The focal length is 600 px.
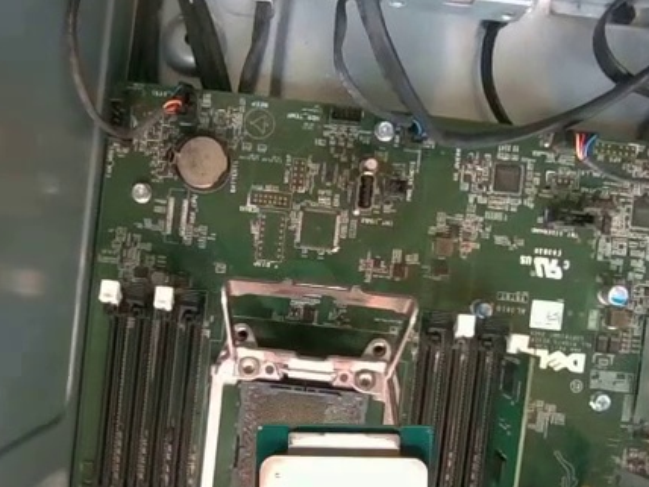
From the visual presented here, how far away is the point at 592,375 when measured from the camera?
24.6 centimetres

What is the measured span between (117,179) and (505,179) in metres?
0.159

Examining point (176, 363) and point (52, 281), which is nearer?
point (52, 281)

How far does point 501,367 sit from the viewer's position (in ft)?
0.779

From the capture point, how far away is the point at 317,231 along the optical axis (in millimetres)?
246

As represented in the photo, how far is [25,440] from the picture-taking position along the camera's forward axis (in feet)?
0.648

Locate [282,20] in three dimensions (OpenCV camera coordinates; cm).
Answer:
(-1.8, -9.6, 26.6)

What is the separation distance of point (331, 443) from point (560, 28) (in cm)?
21.3

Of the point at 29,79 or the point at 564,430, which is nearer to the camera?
the point at 29,79

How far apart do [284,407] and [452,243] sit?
95 mm

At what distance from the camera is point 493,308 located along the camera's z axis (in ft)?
0.808

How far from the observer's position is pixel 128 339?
240 mm

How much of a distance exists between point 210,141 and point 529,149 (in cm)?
13.0

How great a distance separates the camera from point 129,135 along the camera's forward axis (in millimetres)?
230

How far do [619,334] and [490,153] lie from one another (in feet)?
0.301

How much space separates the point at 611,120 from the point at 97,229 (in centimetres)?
22.3

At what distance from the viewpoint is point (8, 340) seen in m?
0.183

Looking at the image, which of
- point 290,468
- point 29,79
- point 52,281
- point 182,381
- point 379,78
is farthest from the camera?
point 379,78

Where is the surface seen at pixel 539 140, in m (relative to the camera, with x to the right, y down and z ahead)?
(0.088, -0.042, 0.251)

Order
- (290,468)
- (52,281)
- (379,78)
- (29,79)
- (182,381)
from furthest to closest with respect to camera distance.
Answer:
(379,78)
(182,381)
(52,281)
(29,79)
(290,468)

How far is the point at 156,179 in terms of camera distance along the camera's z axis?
245 millimetres

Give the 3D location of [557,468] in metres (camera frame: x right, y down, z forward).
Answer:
(0.097, 0.093, 0.244)
